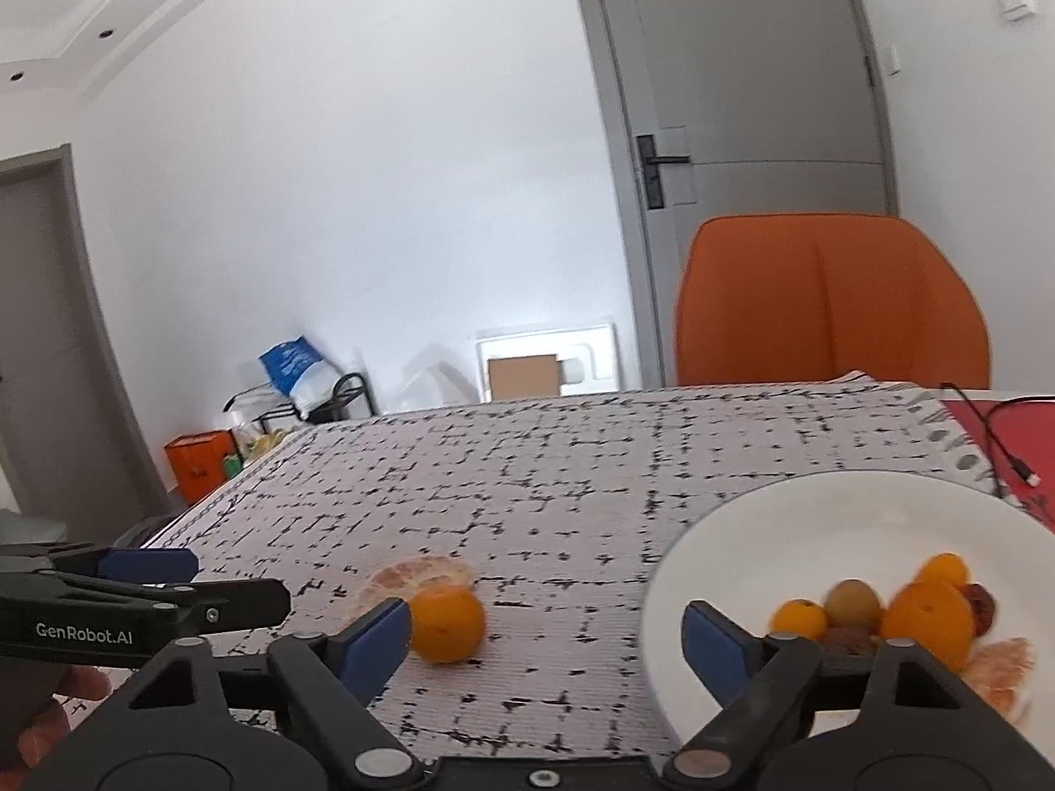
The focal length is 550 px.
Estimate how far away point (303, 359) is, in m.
1.868
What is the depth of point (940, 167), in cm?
92.7
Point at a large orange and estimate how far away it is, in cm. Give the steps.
Location: (446, 612)
Endpoints: (445, 584), (449, 663)
Span in pixels = sqrt((449 - 445)^2 + (663 - 584)^2) = 79 px
True span: about 3.6 cm
Depth = focal length * true span / span in pixels = 550 * 3.6 / 79 = 25.1 cm
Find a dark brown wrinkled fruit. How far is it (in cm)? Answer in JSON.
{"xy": [984, 605], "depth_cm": 16.6}
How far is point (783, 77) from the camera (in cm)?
117.0
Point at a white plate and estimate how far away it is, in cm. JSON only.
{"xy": [789, 540], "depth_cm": 24.1}
